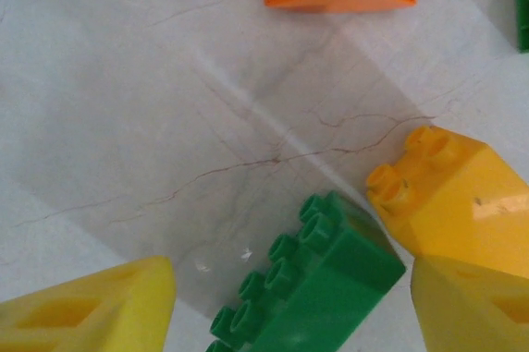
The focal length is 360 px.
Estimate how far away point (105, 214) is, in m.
0.12
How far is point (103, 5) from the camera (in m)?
0.11
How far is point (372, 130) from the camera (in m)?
0.12
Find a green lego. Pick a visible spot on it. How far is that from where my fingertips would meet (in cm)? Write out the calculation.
Where the fingertips would meet: pixel (293, 275), depth ~ 9.3 cm
Green lego: pixel (311, 285), depth ~ 9.2 cm
Forward = object depth - fingertip depth = 9.2 - 9.3 = -0.1 cm
Right of the fingertips ~ 0.4 cm
Down from the fingertips ~ 0.2 cm
Total distance = sqrt(forward**2 + right**2 + down**2) = sqrt((-0.1)**2 + 0.4**2 + 0.2**2) = 0.5 cm
